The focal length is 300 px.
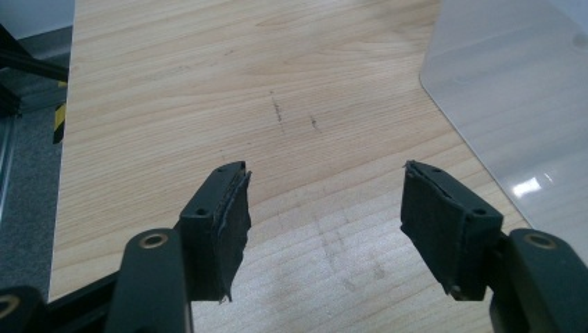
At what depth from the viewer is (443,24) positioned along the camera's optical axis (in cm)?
17.4

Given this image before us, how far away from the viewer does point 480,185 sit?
0.169 meters

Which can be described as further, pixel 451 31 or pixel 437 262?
pixel 451 31

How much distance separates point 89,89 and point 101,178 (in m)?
0.090

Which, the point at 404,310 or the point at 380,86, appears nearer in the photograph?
the point at 404,310

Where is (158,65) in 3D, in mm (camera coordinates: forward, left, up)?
(244, 111, 82)

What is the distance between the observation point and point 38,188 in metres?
0.913

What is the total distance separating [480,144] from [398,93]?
0.063 meters

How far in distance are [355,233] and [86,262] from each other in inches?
5.85

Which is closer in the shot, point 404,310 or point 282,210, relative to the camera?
point 404,310

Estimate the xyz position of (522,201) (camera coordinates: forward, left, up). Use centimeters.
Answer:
(15.8, -12.1, -1.9)

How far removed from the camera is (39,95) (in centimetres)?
111.3

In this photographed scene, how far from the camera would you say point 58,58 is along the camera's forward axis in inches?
47.78

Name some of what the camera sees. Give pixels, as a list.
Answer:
- clear box (512, 104)

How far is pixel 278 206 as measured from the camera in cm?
17.3

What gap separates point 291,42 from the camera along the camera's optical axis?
9.65 inches

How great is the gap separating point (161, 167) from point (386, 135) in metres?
0.146

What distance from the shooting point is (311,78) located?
223 mm
